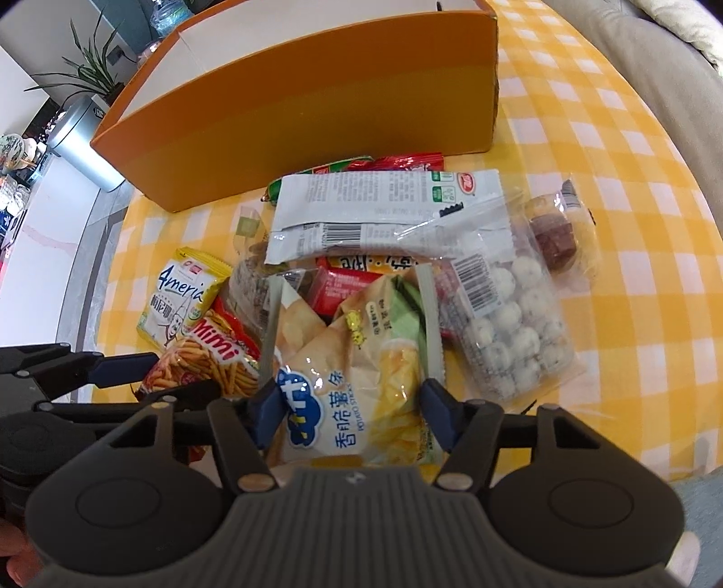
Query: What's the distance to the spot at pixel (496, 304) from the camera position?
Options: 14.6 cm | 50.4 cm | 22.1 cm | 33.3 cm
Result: 14.6 cm
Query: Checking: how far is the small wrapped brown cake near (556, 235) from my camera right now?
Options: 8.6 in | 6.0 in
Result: 6.0 in
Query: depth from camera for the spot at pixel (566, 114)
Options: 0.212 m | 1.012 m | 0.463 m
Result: 0.212 m
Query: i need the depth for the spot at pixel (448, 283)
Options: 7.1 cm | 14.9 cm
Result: 14.9 cm
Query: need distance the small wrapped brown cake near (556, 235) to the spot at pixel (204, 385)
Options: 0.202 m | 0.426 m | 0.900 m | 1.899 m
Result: 0.202 m
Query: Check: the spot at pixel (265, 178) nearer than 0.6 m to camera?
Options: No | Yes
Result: Yes
